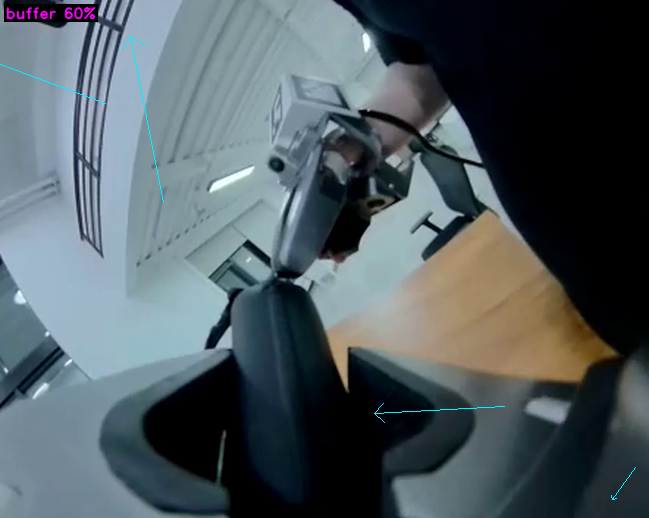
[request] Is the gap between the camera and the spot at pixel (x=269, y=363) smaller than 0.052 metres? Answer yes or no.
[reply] No.
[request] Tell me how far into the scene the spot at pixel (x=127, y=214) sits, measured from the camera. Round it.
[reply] Approx. 1.4 metres.
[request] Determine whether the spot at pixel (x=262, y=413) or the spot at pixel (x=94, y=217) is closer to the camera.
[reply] The spot at pixel (x=262, y=413).
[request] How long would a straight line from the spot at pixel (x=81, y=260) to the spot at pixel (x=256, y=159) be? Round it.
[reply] Approx. 3.1 metres.
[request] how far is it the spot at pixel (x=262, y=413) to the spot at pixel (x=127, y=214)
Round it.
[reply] Approx. 2.1 metres.
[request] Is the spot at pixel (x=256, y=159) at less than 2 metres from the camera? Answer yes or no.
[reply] No.
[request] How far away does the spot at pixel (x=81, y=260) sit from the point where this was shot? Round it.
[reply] Approx. 1.8 metres.
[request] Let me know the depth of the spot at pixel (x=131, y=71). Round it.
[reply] Approx. 0.7 metres.
